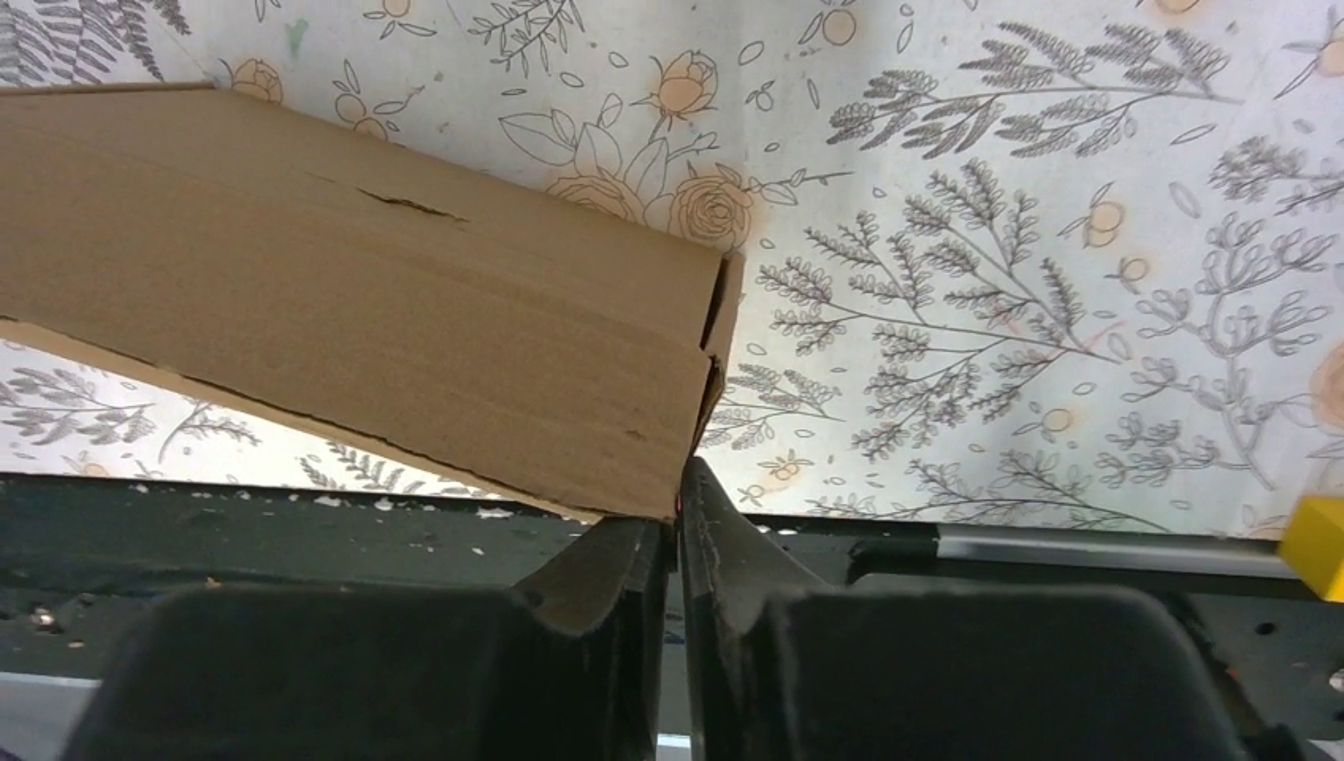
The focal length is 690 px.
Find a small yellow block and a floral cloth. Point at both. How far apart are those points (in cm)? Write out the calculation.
Small yellow block: at (1313, 538), depth ~ 23.3 cm
Floral cloth: at (1019, 186), depth ~ 20.6 cm
Gap across the image ~ 16.0 cm
Depth gap = 23.3 - 20.6 = 2.7 cm
Total distance = sqrt(gap across the image**2 + depth gap**2) = sqrt(16.0**2 + 2.7**2) = 16.2 cm
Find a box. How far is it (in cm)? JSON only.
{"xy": [259, 260], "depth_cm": 13.5}
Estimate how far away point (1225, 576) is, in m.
0.253
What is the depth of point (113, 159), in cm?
14.3
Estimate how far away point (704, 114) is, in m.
0.208
